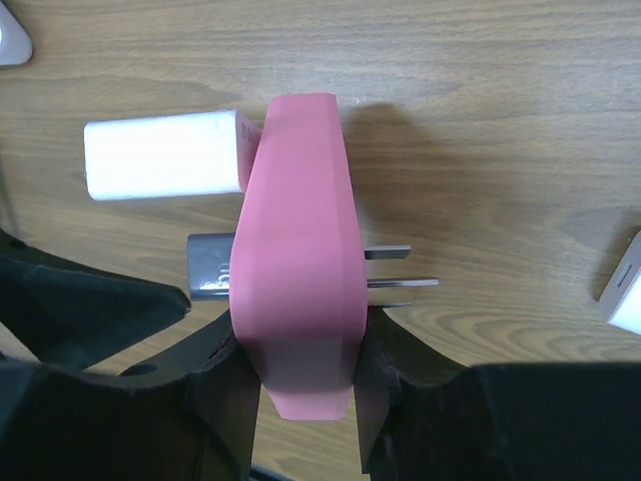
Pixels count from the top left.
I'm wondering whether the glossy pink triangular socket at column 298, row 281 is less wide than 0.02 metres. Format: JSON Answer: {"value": false}
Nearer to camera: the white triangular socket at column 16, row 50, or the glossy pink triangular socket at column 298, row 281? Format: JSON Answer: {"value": "glossy pink triangular socket"}
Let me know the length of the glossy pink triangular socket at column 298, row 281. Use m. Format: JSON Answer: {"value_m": 0.135}
